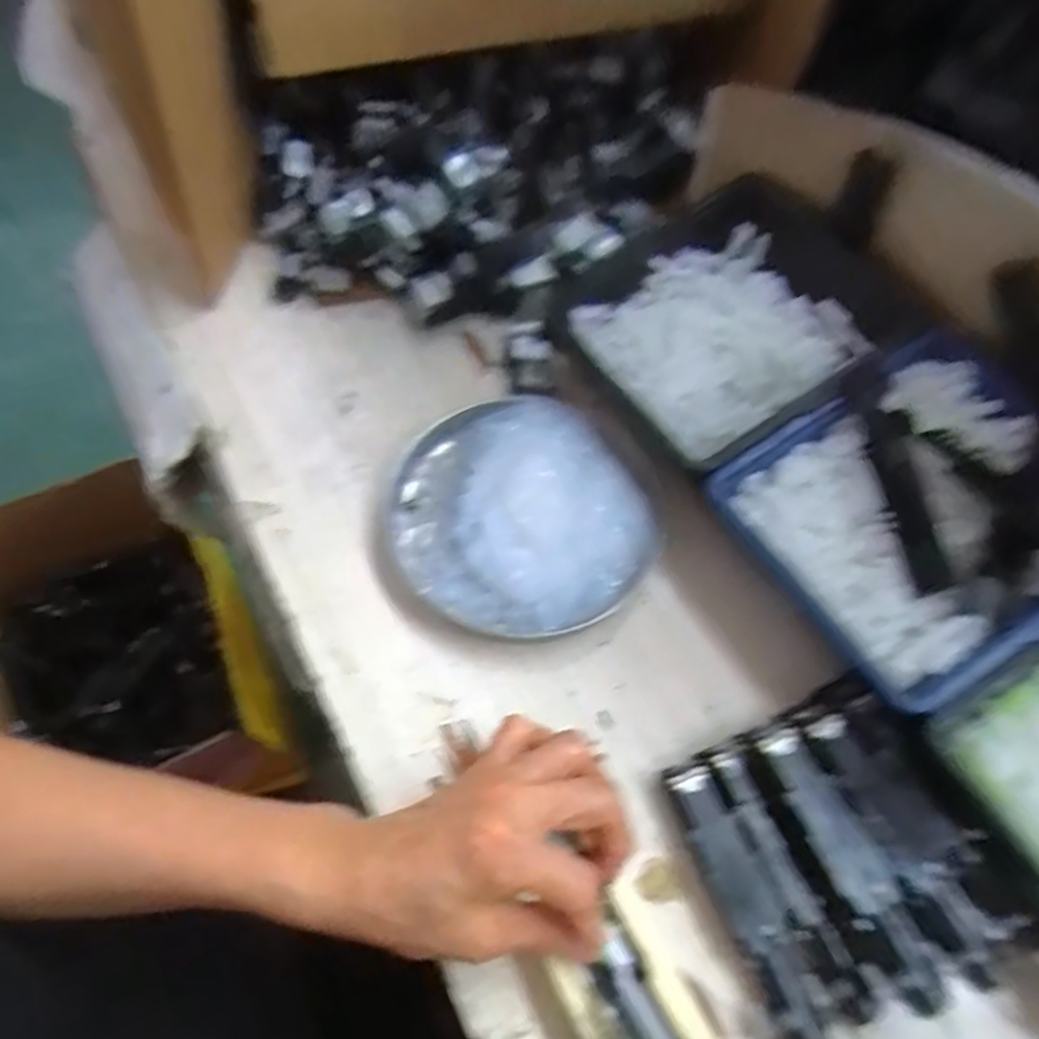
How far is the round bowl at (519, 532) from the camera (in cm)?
43.0
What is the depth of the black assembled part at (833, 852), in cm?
33.4
